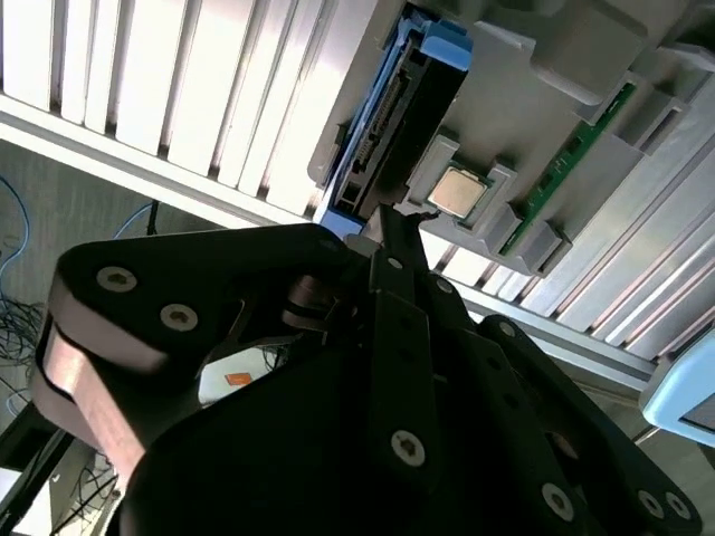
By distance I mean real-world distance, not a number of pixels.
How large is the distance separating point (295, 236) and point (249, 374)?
1.398m

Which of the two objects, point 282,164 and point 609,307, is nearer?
point 282,164

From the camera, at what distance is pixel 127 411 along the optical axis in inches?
2.67

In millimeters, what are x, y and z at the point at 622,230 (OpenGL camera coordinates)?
(209, 27, -344)

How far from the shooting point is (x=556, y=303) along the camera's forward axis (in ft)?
1.269

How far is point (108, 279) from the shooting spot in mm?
75

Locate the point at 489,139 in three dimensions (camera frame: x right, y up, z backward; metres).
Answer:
(0.093, 0.088, -0.305)

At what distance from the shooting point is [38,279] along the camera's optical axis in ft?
4.794

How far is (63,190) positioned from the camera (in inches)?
50.27

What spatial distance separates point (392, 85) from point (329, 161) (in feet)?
0.546

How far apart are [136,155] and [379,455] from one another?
1.116 feet

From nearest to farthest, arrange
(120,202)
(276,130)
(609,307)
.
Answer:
(276,130) → (609,307) → (120,202)

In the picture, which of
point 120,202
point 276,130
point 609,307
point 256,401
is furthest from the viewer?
point 120,202

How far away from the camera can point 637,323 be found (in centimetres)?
39.3

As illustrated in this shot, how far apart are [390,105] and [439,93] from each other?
1.7 centimetres

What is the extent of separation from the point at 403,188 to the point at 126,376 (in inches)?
4.93

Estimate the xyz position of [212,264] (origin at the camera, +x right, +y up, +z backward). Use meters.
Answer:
(-0.029, 0.000, -0.089)

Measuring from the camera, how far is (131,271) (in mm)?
78

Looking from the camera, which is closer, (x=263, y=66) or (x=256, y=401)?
(x=256, y=401)

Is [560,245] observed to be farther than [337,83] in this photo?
Yes

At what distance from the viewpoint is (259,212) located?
14.01 inches

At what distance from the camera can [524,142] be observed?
12.03 inches

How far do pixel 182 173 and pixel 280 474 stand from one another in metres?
0.322
